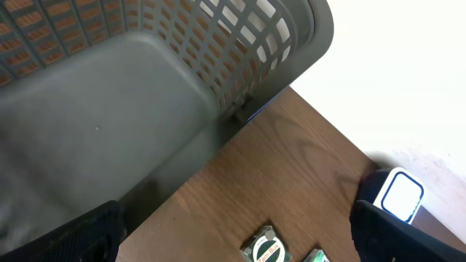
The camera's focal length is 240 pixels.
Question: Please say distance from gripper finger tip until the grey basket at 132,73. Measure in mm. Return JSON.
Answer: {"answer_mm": 361}

